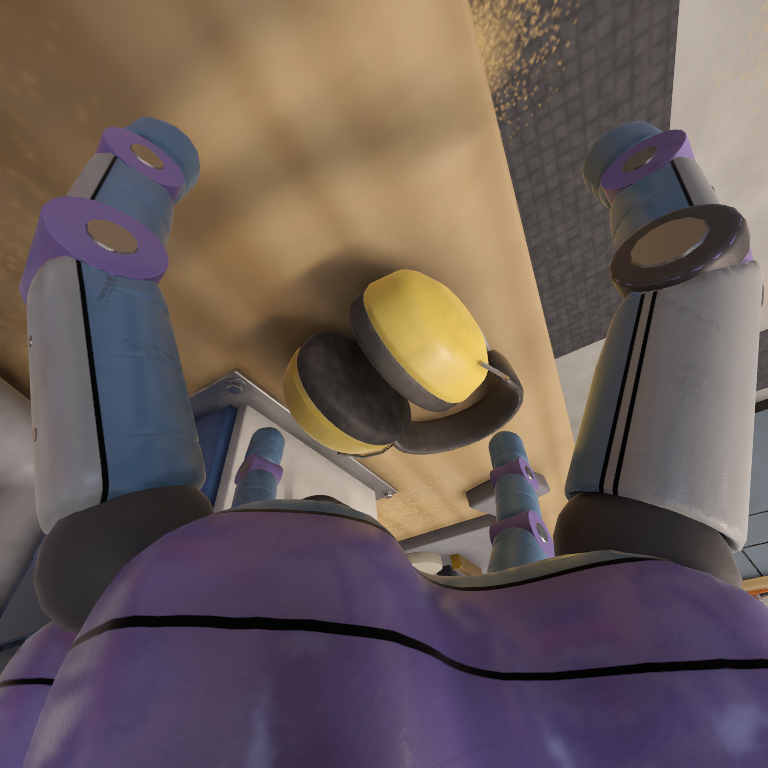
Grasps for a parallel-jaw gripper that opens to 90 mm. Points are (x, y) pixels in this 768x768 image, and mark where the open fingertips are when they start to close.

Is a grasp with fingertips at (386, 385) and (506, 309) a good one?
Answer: Yes

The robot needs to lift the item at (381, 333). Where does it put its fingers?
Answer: [[365, 375], [499, 290]]

